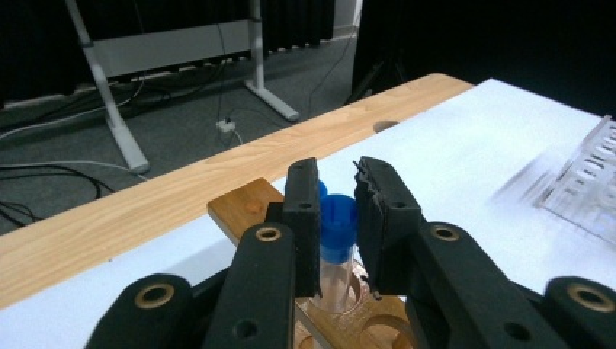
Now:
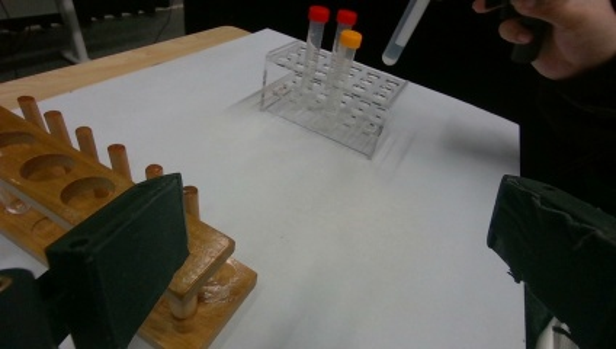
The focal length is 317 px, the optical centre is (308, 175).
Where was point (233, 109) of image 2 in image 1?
[498, 202]
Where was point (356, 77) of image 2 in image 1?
out of view
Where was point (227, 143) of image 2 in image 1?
[512, 261]
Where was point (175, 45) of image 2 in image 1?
[390, 99]
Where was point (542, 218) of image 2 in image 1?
on the gripper
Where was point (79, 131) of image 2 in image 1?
hidden
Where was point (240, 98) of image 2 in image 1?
[500, 183]
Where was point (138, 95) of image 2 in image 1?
hidden
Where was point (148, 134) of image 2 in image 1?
hidden
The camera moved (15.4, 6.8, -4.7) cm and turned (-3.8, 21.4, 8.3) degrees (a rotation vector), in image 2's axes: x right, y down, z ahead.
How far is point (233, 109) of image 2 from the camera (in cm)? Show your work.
Match in image 1: (498, 202)
Lens distortion: small
Corrected for the turn = (498, 202) rotated by (3.8, -21.4, -8.3) degrees = (362, 162)
Shift in x = 362 - 233 = 129 px
Pixels from centre = 362 - 308 = 54 px
Depth = (focal length * move right - pixels from centre * move ahead) / shift = (317 * 15.4 - 54 * (-4.7)) / 129 = (4881.8 - (-253.8)) / 129 = 5135.6 / 129 = 39.8 cm
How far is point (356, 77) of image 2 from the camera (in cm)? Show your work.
Match in image 1: out of view, so can't triangulate
Depth: about 36.3 cm
